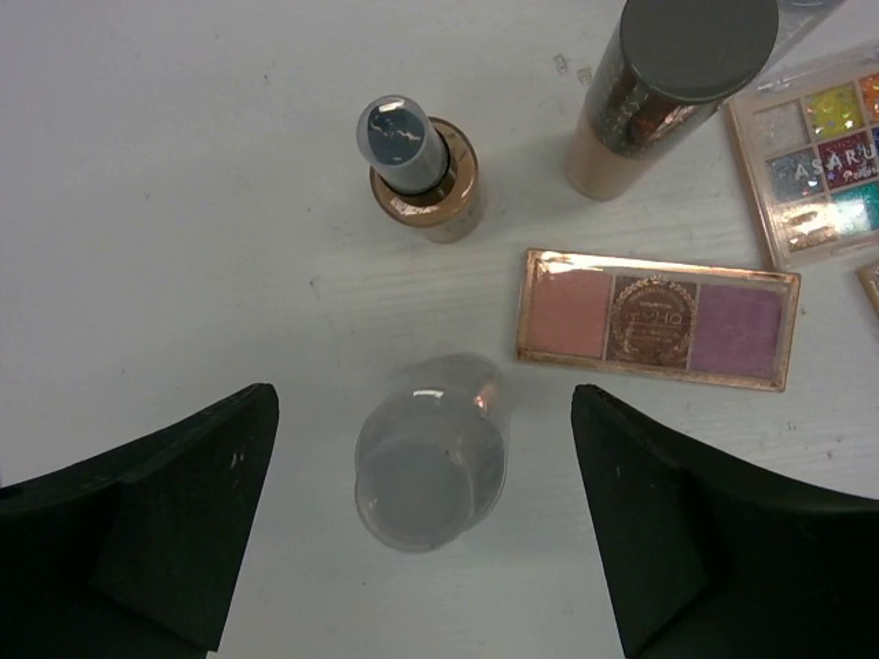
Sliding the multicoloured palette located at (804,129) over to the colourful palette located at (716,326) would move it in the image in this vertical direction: down.
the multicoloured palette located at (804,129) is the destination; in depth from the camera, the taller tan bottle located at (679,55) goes farther
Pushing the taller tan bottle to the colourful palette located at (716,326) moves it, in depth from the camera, farther
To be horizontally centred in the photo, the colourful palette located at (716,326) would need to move left.
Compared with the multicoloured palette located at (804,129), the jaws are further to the left in the image.
